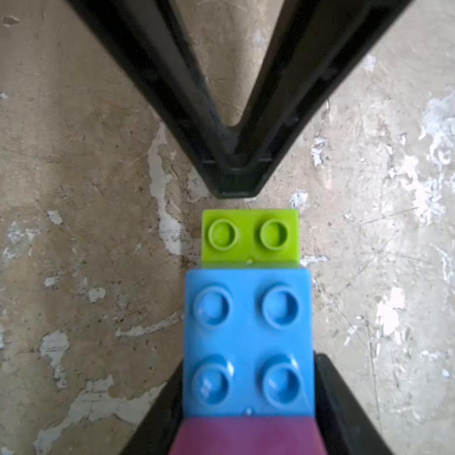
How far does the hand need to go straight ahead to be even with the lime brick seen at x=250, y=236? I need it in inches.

approx. 0.7 inches

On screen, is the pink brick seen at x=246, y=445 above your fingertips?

no

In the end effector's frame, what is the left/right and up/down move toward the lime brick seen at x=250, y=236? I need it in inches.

left 0.1 inches, up 1.4 inches

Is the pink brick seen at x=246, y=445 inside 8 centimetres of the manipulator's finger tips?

yes

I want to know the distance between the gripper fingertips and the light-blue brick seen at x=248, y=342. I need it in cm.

approx. 3.0 centimetres

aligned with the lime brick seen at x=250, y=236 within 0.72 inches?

no

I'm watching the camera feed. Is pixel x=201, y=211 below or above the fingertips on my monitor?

above

